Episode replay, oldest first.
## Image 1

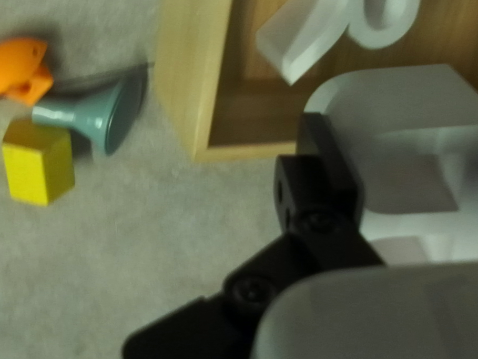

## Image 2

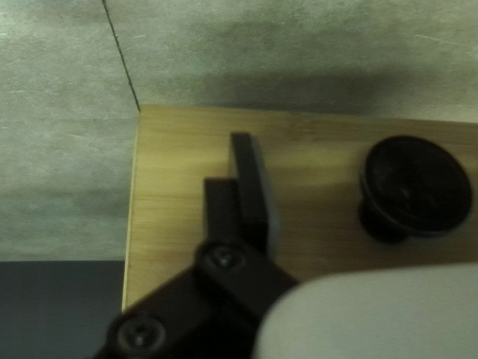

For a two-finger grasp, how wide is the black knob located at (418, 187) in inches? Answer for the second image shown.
approximately 1.2 in

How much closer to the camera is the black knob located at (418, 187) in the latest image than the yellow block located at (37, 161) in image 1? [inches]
6.8 in

